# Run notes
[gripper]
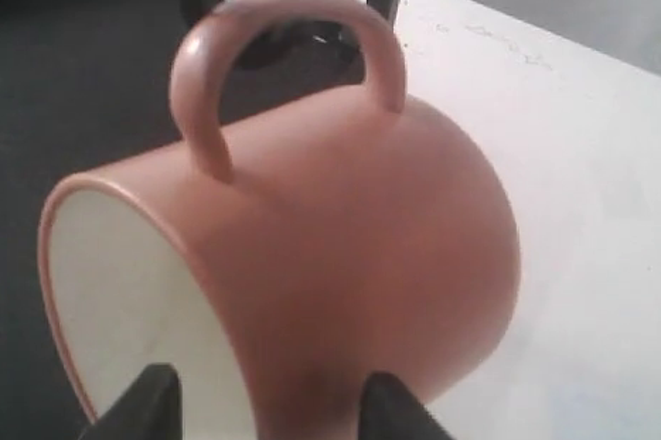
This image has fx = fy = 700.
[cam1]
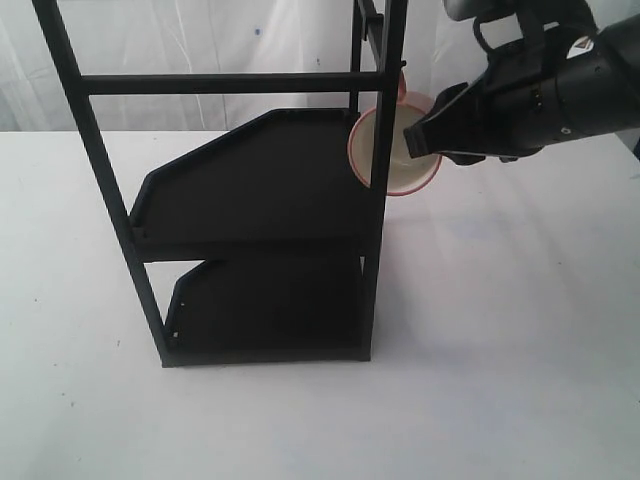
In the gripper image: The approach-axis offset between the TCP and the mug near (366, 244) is 2.3 cm.
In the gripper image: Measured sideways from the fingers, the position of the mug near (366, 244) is 1.8 cm to the right.
